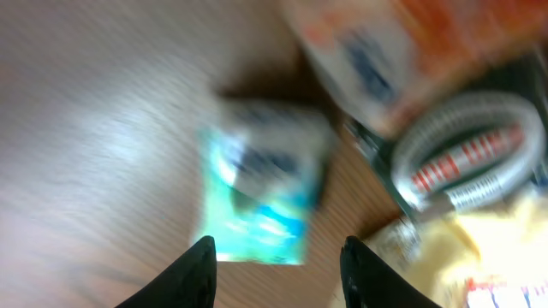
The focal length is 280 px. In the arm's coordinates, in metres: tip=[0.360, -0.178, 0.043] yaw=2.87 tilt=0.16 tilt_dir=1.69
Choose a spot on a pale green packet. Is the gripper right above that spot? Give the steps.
Pale green packet: pixel (267, 145)
Spot straight below the gripper: (270, 199)
Error right in the picture ≈ 0.000 m
Error up in the picture ≈ 0.020 m
Picture right, in the arm's axes = (cos(yaw), sin(yaw)) = (cos(2.87), sin(2.87)) = (-0.963, 0.268)
Picture up, in the arm's axes = (-sin(yaw), cos(yaw)) = (-0.268, -0.963)
Move = error right × picture right + error up × picture up = 0.000 × (-0.963, 0.268) + 0.020 × (-0.268, -0.963) = (-0.005, -0.019) m
New position = tip + move = (0.360, -0.178) + (-0.005, -0.019) = (0.355, -0.197) m
Length of the move = √((-0.005)² + (-0.019)²) = 0.01965 m
Lined up (within 0.02 m)? 0.01965 < 0.02, so yes
